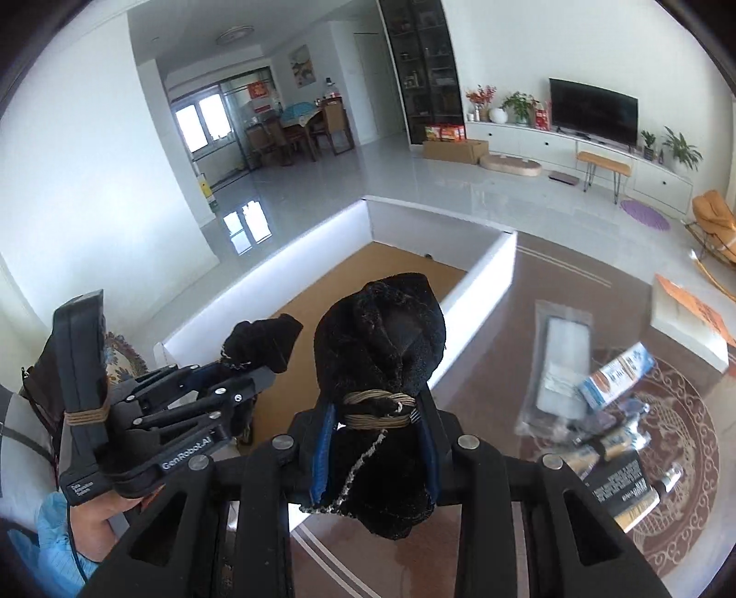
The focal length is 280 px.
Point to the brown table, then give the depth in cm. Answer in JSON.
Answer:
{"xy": [497, 322], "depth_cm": 37.5}

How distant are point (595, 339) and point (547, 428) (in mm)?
164

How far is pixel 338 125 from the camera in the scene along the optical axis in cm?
344.8

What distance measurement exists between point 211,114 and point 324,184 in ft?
11.13

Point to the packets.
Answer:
(612, 414)

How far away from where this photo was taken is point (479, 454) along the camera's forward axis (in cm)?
7.0

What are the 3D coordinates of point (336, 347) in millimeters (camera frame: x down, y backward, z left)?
(12, -113, 14)

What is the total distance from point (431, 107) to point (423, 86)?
11.17 inches

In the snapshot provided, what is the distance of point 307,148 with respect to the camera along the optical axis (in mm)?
3716

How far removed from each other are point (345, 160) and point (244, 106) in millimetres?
2723

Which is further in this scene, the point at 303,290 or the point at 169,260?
the point at 169,260

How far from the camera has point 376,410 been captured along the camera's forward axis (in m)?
0.10

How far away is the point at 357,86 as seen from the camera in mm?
3231

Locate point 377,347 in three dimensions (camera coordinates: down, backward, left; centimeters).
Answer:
(1.2, -11.0, -0.2)

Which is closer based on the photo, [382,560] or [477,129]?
[382,560]

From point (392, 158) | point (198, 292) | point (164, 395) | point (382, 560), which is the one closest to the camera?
point (164, 395)

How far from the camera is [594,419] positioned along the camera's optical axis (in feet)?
0.74

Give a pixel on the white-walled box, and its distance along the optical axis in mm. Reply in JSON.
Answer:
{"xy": [479, 285], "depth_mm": 319}

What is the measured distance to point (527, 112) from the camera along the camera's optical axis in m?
1.86

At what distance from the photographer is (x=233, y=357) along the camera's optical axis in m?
0.18
